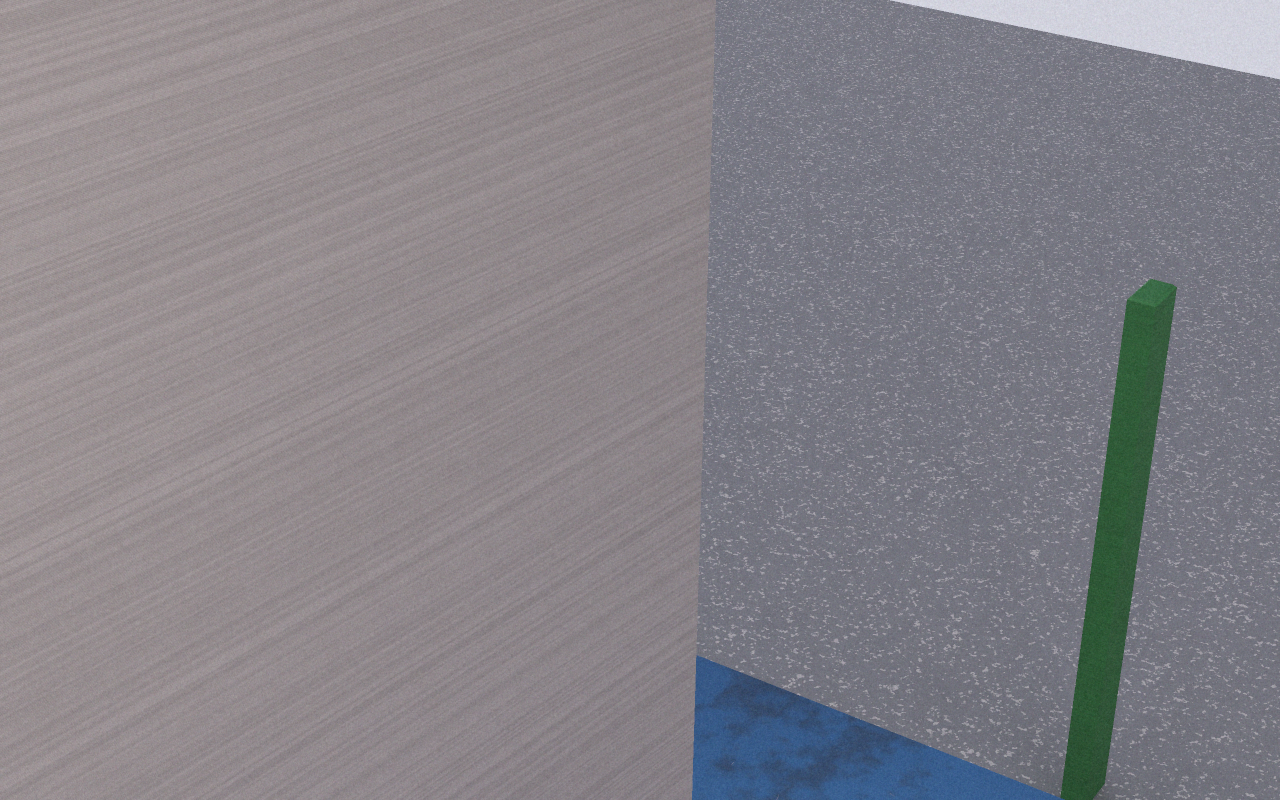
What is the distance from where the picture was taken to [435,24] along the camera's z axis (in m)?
0.42

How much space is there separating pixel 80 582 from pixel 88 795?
4.8cm

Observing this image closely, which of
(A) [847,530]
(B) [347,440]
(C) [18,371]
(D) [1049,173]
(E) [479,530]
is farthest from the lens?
(D) [1049,173]

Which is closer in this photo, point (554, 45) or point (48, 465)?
point (48, 465)

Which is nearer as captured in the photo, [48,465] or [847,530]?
[48,465]

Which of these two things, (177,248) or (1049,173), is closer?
(177,248)

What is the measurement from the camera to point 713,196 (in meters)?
4.17

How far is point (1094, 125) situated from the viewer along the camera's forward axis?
14.904 ft

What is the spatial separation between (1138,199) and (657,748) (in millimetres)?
3767

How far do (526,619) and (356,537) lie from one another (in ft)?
0.23

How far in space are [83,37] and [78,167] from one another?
0.074 feet

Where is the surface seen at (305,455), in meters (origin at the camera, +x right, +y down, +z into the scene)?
(-0.068, 0.011, 0.431)

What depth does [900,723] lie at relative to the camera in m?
2.66

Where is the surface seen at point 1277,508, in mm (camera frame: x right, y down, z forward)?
(948, 161, 3137)

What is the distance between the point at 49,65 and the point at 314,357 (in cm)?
9.2

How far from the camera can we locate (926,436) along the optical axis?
3.32 metres

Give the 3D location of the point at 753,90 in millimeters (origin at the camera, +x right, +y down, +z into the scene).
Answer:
(253, -691, 4711)

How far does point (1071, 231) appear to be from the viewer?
4.04 m

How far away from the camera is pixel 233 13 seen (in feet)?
1.25

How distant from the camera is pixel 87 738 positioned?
40.8 centimetres

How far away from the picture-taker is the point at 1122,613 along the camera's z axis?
2.41 metres

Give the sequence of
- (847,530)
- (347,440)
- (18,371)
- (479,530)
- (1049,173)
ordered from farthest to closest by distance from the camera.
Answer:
(1049,173), (847,530), (479,530), (347,440), (18,371)

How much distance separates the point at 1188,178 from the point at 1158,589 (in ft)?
5.15
